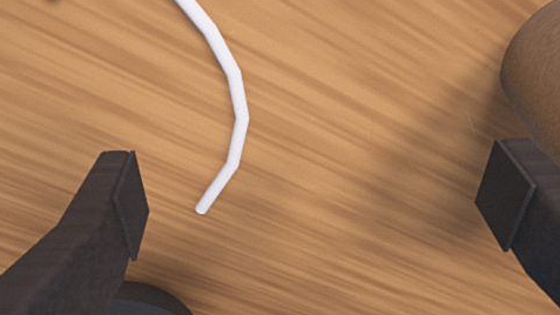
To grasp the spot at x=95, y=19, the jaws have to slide left.
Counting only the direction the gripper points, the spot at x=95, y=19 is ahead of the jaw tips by 9.3 cm.
